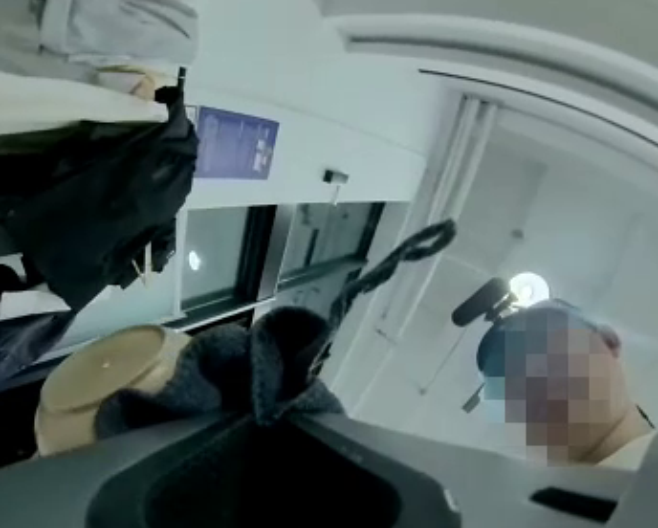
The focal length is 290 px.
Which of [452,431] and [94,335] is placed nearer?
[94,335]

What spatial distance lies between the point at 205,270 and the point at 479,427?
4.344 metres

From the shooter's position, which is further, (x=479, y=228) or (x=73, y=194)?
(x=479, y=228)

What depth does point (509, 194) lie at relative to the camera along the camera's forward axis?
128.95 inches

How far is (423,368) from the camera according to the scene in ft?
13.847

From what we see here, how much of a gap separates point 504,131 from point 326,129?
8.623 feet

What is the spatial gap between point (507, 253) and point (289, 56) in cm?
334.4

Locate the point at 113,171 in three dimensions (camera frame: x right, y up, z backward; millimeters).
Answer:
(-480, 222, -525)

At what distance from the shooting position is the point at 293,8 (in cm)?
108.7

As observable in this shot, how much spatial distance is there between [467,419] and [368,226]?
10.378 ft

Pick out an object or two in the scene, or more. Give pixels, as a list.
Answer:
- cloth [270, 358]
- bowl [96, 385]

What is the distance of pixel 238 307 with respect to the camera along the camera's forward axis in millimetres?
2187

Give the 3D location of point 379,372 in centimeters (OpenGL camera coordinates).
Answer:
(84.3, -169.8, -450.2)

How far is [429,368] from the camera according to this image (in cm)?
416.5

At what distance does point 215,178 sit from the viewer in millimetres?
1177

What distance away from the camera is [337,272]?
3501mm

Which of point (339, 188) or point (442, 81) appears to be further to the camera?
point (442, 81)

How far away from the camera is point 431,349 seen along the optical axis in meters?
4.123
